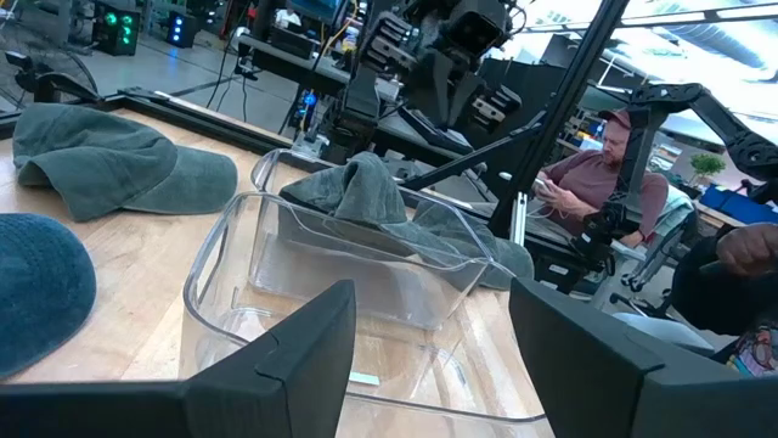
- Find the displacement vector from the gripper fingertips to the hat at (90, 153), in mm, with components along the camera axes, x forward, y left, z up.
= 259, 296, 85
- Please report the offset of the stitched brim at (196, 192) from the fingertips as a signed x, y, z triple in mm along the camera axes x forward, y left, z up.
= 347, 239, 54
